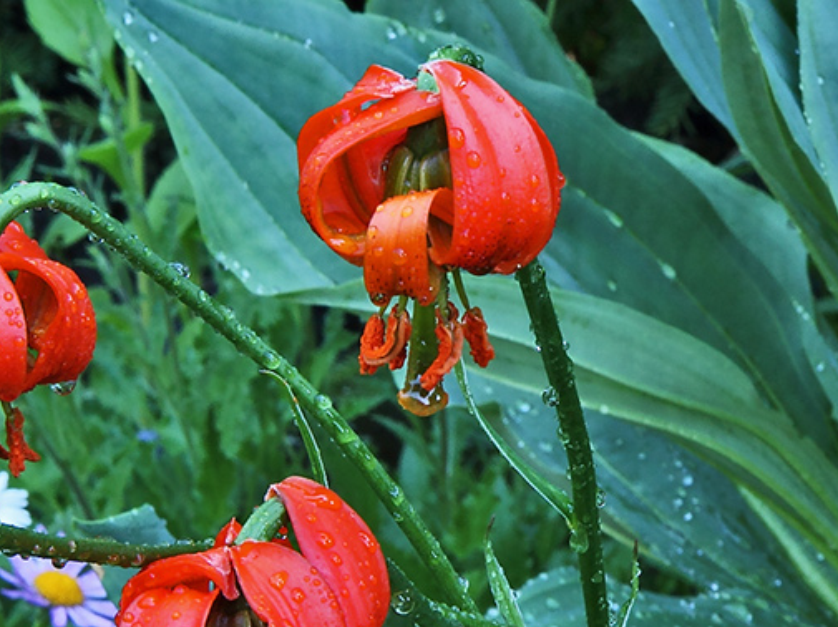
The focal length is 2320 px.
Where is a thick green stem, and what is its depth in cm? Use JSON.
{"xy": [241, 340], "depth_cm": 37.1}
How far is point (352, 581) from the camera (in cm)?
34.1
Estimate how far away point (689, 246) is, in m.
0.633
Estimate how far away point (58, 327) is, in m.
0.376
